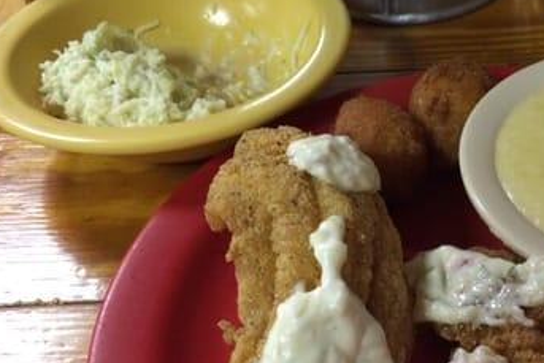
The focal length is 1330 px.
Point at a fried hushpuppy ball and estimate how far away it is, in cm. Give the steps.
Pixel: (448, 103)
Edge pixels: (436, 164), (459, 61)
Size in the image = sqrt((459 - 436)^2 + (164 - 61)^2) = 106 px
Real size: about 4.2 cm
Depth = focal length * real size / size in the image = 1330 * 4.2 / 106 = 52.7 cm
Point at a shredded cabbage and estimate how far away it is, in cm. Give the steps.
Pixel: (134, 83)
Edge pixels: (42, 75), (267, 89)
Size in the image = sqrt((267 - 42)^2 + (89 - 75)^2) = 225 px
Real size: about 9.6 cm
Depth = focal length * real size / size in the image = 1330 * 9.6 / 225 = 56.7 cm
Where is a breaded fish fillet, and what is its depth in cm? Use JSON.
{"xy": [291, 263], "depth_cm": 45.1}
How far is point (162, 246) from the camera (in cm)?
50.8
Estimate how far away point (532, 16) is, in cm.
65.1
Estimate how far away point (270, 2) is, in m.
0.610
